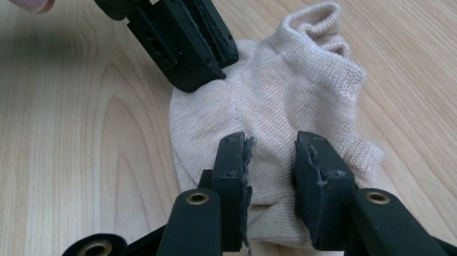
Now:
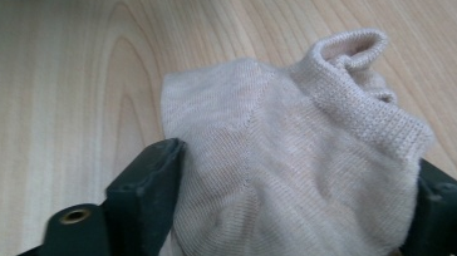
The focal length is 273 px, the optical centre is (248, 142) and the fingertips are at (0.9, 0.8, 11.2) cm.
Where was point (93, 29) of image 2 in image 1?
[86, 92]
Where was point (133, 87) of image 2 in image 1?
[128, 146]
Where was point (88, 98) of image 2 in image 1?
[85, 161]
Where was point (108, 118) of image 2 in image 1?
[106, 180]
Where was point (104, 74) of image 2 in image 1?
[100, 136]
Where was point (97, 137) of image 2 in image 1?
[95, 200]
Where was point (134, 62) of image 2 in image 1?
[128, 120]
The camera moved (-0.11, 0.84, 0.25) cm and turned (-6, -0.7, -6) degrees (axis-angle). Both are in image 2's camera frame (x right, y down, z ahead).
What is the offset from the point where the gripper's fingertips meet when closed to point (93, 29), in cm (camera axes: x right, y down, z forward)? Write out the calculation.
Match in image 1: (86, 92)
Lens distortion: small
Without the rotation = (86, 92) rotated by (6, 0.7, 6) degrees = (94, 45)
Shift in y = 45 − 29 = 16 px
Pixels from centre = 45 − 142 = -97 px
Depth = (focal length × move down − pixels from centre × move ahead) / shift = (273 × 0.84 − (-97) × 0.25) / 16 = (229.32 − (-24.25)) / 16 = 253.57 / 16 = 15.8 cm
Right of the camera = (x − centre x) × depth / focal length = (93 − 248) × 15.8 / 273 = -9.0 cm
Down from the camera = (y − centre y) × depth / focal length = (29 − 142) × 15.8 / 273 = -6.5 cm
Offset = (right, down, depth) − fingertips = (-9.0, -6.5, 15.8) − (0.9, 0.8, 11.2) = (-9.9, -7.3, 4.6) cm
Would closing now pinch that exact spot? no
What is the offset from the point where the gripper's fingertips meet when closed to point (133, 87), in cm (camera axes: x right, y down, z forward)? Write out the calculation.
Match in image 1: (128, 146)
Lens distortion: small
Without the rotation = (128, 146) rotated by (6, 0.7, 6) degrees = (133, 105)
Shift in y = 105 − 87 = 18 px
Pixels from centre = 105 − 142 = -37 px
Depth = (focal length × move down − pixels from centre × move ahead) / shift = (273 × 0.84 − (-37) × 0.25) / 18 = (229.32 − (-9.25)) / 18 = 238.57 / 18 = 13.3 cm
Right of the camera = (x − centre x) × depth / focal length = (133 − 248) × 13.3 / 273 = -5.6 cm
Down from the camera = (y − centre y) × depth / focal length = (87 − 142) × 13.3 / 273 = -2.7 cm
Offset = (right, down, depth) − fingertips = (-5.6, -2.7, 13.3) − (0.9, 0.8, 11.2) = (-6.5, -3.5, 2.1) cm
Would closing now pinch that exact spot? no
